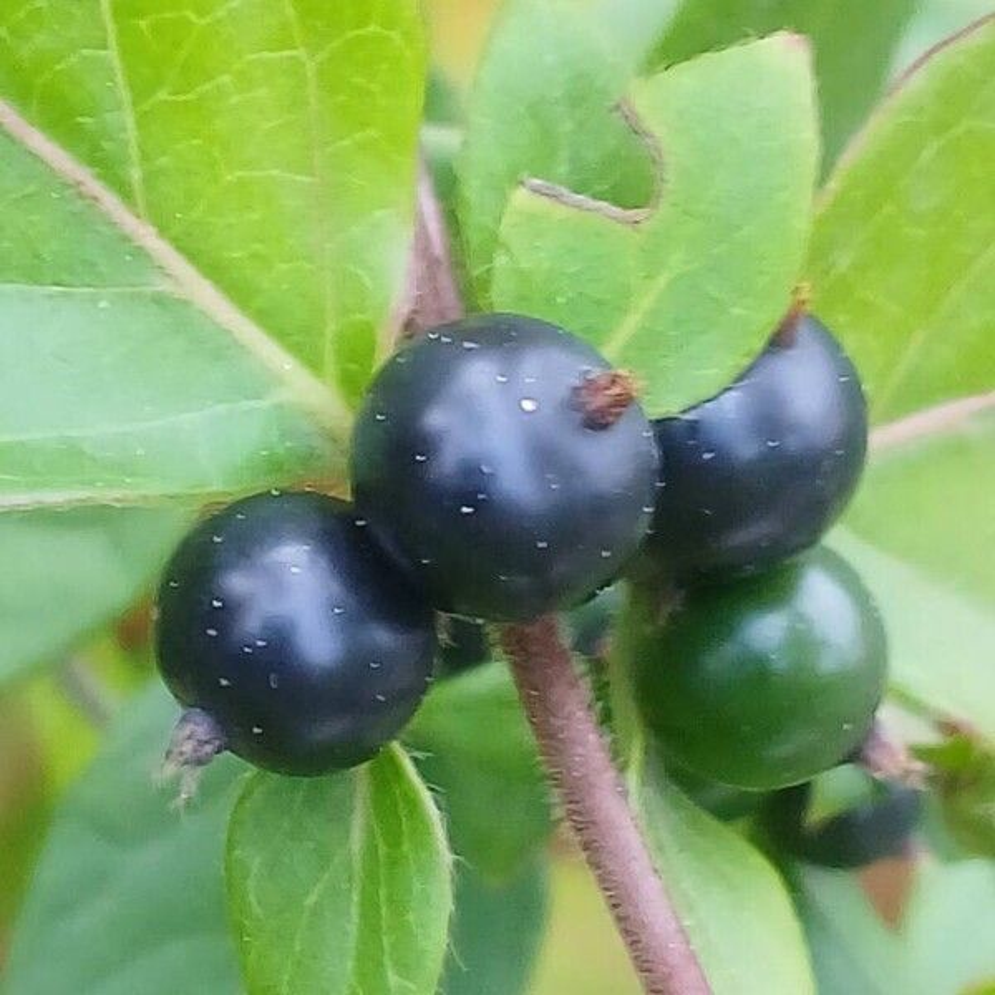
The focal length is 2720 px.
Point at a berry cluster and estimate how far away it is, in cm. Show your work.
Pixel: (541, 539)
Opposite edges: (163, 594), (825, 529)
Apparent span = √((825 − 163)² + (594 − 529)²) = 665 px
True span ≈ 1.4 cm
Depth = focal length × true span / apparent span = 2720 × 1.4 / 665 = 5.7 cm
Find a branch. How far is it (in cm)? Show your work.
Pixel: (571, 708)
Opposite edges: (425, 171), (664, 994)
Apparent span = √((664 − 425)² + (994 − 171)²) = 857 px
True span ≈ 1.9 cm
Depth = focal length × true span / apparent span = 2720 × 1.9 / 857 = 6.0 cm
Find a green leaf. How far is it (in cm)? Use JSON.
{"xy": [695, 228], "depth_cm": 5.9}
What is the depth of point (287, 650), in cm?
5.5
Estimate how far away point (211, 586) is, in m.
0.056
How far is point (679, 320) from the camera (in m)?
0.059
